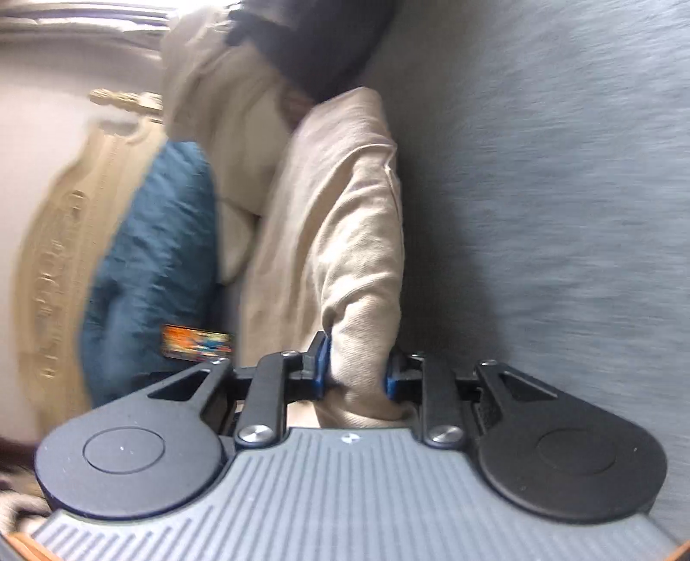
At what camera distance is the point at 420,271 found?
21.0cm

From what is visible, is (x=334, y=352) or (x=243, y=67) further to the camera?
(x=243, y=67)

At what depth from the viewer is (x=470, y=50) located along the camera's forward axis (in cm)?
17.9

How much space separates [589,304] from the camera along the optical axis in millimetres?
112

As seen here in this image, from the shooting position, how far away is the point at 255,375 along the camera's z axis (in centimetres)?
8.5

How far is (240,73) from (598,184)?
36.9 centimetres

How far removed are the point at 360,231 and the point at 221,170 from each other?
0.374 metres

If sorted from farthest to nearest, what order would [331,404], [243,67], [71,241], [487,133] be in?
[71,241] > [243,67] > [487,133] > [331,404]

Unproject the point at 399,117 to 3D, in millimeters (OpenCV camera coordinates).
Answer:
(42, -128, 247)

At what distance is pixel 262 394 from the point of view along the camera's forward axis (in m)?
0.076

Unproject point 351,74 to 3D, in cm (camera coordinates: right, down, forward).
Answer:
(0.2, -18.9, 27.3)

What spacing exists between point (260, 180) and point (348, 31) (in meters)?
0.219

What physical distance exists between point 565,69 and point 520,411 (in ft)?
0.555

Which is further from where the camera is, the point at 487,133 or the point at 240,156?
the point at 240,156

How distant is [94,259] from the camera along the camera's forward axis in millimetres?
926

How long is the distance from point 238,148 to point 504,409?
42.0 centimetres

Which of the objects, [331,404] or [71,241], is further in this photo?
[71,241]

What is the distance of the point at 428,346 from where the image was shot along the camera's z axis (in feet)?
0.634

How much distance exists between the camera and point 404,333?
0.702 feet

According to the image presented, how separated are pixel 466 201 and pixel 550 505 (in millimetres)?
169

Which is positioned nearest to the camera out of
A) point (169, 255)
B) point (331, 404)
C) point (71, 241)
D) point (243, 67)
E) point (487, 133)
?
point (331, 404)

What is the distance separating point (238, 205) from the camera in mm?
429

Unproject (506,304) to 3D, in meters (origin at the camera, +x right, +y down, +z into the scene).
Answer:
(0.080, 0.017, 0.150)
